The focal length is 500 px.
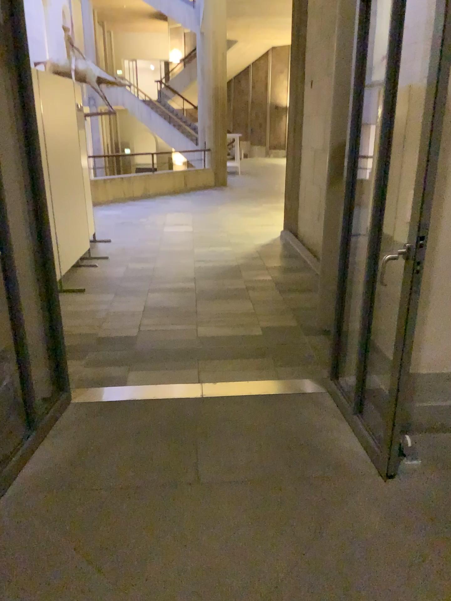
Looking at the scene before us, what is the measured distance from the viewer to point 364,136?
2.29m

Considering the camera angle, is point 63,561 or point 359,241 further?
point 359,241

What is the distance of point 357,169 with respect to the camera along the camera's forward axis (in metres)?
2.39

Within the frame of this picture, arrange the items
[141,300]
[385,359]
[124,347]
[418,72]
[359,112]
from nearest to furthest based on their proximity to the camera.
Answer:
[418,72] → [359,112] → [385,359] → [124,347] → [141,300]

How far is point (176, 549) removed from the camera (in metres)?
1.88

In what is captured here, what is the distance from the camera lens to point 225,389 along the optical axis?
2998 mm

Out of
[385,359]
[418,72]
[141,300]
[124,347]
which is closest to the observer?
[418,72]

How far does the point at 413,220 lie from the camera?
74.1 inches

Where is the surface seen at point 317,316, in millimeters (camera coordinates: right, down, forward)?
(729, 182, 3941)

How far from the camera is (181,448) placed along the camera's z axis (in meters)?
2.46

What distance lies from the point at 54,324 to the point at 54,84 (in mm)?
2805

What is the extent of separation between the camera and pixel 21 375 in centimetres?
250

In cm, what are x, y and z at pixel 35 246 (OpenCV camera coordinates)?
(-97, -24, 256)

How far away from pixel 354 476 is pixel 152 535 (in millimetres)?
928

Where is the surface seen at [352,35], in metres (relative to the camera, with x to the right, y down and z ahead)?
(0.60, -1.22, 2.36)

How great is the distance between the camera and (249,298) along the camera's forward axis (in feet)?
14.8

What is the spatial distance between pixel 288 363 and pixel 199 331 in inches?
32.6

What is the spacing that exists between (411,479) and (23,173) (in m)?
2.31

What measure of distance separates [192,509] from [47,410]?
3.45 ft

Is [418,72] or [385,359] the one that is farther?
[385,359]

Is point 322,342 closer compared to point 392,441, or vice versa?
point 392,441

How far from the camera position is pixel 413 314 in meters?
2.06

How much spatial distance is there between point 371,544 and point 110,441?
51.2 inches
